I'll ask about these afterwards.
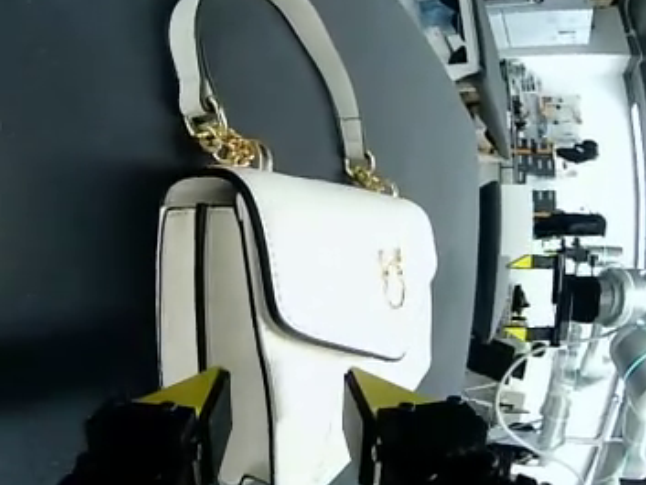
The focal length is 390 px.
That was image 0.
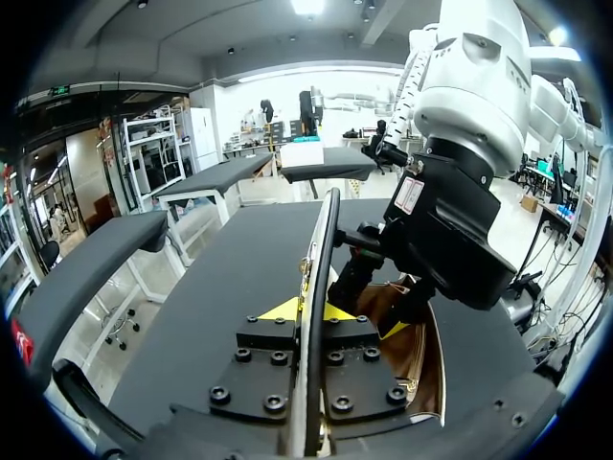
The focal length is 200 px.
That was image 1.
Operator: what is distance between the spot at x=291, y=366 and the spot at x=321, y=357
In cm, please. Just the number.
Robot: 1.2
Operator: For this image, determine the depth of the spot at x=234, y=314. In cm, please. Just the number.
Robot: 32.3
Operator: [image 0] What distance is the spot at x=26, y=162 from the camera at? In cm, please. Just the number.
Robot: 9.6
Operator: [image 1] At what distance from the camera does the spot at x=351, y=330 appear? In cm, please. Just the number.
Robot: 7.7
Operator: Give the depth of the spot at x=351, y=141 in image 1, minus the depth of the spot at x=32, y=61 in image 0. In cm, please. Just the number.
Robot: 463.2
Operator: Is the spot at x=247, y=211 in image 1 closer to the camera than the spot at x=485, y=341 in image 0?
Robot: yes
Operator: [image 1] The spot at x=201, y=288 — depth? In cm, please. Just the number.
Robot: 38.6
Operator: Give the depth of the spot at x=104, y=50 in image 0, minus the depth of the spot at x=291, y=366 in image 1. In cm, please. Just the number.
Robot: 5.3
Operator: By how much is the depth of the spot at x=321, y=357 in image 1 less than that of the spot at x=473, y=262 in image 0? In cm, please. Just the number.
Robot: 80.2
